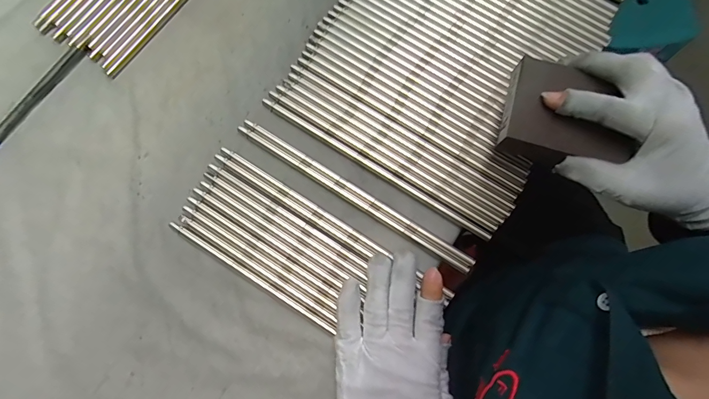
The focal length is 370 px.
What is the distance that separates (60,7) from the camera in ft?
1.123

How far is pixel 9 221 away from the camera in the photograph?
305mm

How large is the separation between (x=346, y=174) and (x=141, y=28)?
0.235 metres

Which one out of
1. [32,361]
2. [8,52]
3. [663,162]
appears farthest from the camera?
[8,52]

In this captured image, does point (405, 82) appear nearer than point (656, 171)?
No

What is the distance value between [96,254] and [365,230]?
21.9cm

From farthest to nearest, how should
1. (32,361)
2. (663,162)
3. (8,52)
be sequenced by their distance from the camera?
(8,52), (32,361), (663,162)

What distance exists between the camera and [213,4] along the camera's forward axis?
13.71 inches

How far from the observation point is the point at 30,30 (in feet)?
1.116

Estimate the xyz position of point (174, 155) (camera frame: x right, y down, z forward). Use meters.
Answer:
(-0.154, -0.037, 0.316)

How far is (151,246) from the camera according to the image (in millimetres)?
302

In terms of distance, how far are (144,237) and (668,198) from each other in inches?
15.29

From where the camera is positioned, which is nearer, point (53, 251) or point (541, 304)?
point (541, 304)

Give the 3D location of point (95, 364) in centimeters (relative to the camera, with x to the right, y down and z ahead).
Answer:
(-20.0, 12.7, 28.6)

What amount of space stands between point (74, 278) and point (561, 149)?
1.264ft

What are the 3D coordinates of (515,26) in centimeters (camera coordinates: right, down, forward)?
(15.0, -16.2, 34.6)

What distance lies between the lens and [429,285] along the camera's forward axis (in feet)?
0.933

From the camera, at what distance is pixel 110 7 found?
0.343 m

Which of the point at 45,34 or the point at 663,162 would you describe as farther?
the point at 45,34

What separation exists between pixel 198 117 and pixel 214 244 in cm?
11.3

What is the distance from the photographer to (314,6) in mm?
348

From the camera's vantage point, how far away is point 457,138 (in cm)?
32.0

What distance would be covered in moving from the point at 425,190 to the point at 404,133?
52mm
